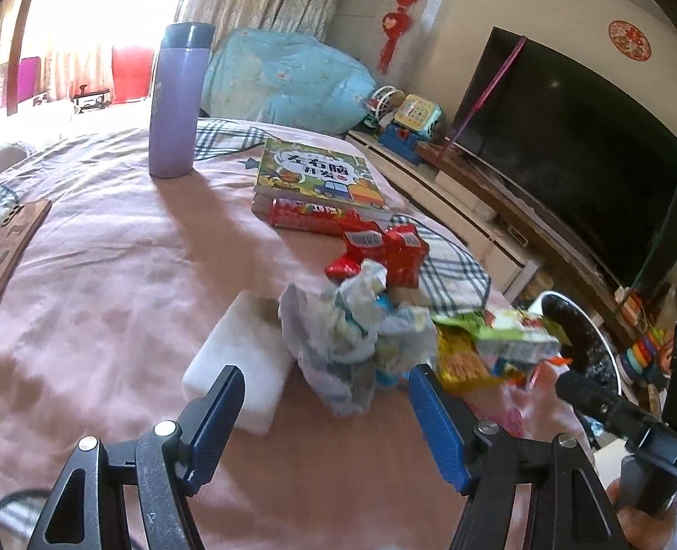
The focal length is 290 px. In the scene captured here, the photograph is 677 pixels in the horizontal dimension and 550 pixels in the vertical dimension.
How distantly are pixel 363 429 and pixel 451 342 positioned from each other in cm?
8.6

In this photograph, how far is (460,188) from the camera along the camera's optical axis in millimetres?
1157

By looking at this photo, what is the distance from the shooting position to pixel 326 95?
4.535 feet

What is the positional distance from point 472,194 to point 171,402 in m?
1.256

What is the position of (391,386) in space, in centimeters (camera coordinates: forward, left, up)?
(18.8, -3.6, -7.5)

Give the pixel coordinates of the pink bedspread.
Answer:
(108,300)

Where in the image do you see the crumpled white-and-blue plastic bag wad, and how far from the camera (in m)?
(350, 343), 0.146 m

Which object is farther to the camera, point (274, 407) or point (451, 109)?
point (451, 109)

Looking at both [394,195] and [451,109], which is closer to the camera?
[394,195]

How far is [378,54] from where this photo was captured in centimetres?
148.9

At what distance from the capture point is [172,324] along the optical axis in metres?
0.176

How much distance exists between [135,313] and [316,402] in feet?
0.459

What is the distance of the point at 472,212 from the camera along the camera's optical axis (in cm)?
114.1

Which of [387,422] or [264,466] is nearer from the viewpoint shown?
[264,466]

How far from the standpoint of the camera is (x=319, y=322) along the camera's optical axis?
147mm

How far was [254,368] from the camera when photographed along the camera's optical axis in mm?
146

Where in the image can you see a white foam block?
(236, 362)

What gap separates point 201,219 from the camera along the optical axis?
267 mm

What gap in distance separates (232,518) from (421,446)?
12.7cm

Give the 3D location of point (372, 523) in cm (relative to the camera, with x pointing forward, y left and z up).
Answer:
(12.0, -2.1, -13.7)
